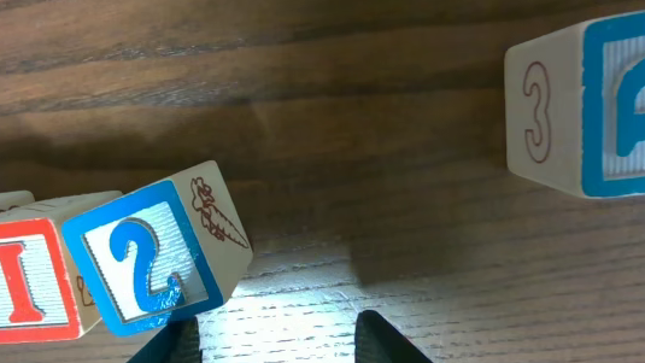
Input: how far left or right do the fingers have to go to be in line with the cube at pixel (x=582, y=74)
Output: Right by 0.050 meters
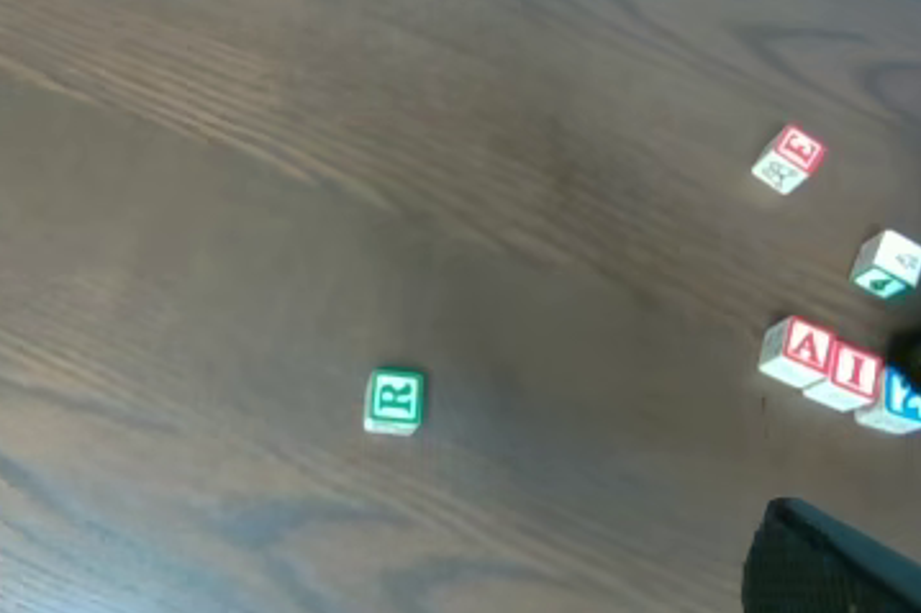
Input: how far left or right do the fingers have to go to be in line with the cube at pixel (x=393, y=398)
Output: Right by 0.020 meters
